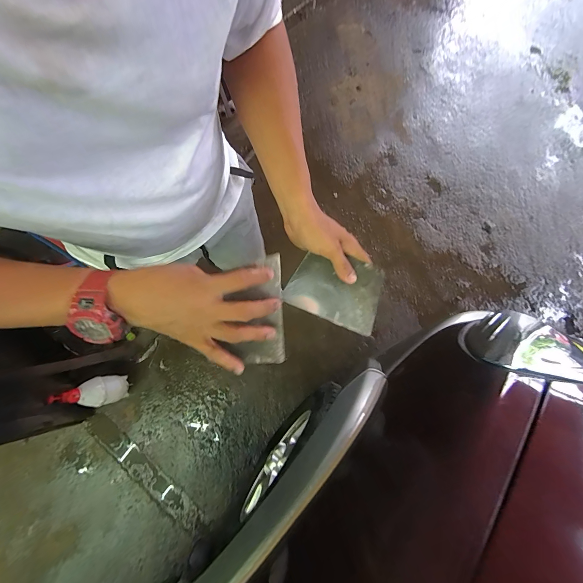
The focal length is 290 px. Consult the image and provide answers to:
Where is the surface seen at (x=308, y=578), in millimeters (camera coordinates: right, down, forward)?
(64, 1056, 1067)

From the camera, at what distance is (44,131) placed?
20.8cm

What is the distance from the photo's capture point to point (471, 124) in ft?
5.676

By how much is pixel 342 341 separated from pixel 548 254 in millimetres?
1203

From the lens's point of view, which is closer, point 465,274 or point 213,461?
point 213,461

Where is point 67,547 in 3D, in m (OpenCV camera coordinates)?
(-0.876, 1.001, 1.132)

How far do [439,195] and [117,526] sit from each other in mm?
2141

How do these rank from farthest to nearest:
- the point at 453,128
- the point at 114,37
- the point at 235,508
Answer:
the point at 453,128, the point at 235,508, the point at 114,37

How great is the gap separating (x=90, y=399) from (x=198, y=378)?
0.404 m

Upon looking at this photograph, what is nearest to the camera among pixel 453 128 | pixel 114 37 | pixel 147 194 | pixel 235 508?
pixel 114 37

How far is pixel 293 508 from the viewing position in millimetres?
510

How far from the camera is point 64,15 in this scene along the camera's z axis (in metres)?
0.163

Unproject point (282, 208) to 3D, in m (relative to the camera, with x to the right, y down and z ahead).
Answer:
(-0.012, -0.121, 0.419)

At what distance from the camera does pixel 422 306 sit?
1426 millimetres

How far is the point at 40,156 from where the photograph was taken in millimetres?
222

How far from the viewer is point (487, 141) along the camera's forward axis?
1.709 metres

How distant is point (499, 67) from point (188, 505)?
2.931m

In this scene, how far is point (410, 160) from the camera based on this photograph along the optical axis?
5.431ft

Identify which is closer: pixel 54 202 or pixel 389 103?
pixel 54 202

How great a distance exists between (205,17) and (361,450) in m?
1.362

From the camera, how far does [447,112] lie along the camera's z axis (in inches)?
68.56

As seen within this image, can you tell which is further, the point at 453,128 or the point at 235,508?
the point at 453,128

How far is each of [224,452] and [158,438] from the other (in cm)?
29.0
